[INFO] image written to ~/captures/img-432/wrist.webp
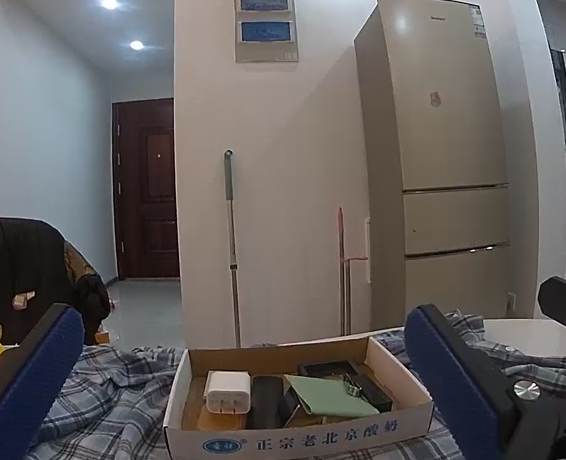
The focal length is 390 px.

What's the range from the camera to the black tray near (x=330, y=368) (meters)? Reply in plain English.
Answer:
Roughly 0.462 m from the viewpoint.
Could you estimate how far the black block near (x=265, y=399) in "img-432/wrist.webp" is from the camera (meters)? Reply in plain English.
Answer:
Estimated at 0.390 m.
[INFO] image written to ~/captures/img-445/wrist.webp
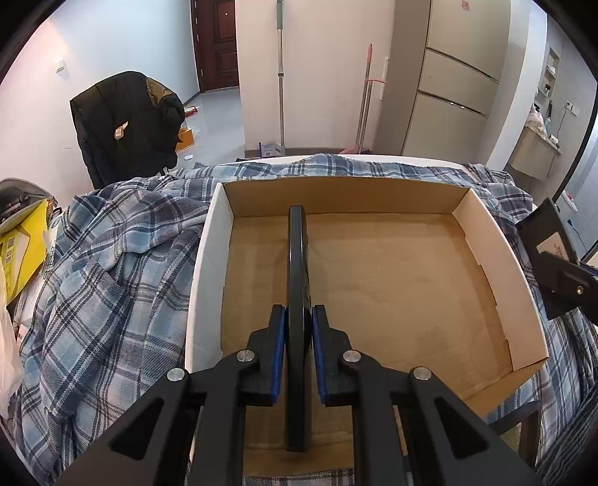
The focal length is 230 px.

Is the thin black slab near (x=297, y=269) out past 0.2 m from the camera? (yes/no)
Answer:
no
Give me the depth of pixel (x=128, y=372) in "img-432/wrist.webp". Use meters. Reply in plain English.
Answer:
Pixel (x=128, y=372) in "img-432/wrist.webp" sits about 0.453 m away.
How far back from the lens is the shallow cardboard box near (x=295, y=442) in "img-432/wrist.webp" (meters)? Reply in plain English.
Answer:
The shallow cardboard box near (x=295, y=442) in "img-432/wrist.webp" sits about 0.294 m away.
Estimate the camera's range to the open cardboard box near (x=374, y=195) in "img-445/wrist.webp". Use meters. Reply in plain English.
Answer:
Roughly 0.184 m from the viewpoint.
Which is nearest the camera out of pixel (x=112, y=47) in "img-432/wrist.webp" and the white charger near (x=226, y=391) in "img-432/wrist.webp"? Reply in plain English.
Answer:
The closer one is the white charger near (x=226, y=391) in "img-432/wrist.webp".
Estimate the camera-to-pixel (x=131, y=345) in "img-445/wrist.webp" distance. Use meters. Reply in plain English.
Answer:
Close to 0.126 m.
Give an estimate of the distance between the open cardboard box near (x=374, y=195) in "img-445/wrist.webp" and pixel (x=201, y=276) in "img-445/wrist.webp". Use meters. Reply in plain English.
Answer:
Roughly 0.148 m in a straight line.
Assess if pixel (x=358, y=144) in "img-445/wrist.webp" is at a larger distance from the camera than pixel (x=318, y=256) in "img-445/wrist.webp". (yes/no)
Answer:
yes
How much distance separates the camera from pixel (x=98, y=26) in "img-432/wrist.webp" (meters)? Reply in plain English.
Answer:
2.683 m, roughly.
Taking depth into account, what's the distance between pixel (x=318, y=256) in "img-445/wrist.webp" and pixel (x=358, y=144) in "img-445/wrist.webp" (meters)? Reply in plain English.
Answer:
1.381 m
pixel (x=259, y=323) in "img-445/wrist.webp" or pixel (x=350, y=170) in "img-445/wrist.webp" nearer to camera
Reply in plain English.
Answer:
Looks like pixel (x=259, y=323) in "img-445/wrist.webp".
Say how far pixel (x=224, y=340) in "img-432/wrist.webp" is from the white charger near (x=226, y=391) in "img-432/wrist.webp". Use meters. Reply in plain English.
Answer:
The distance is about 1.586 m.
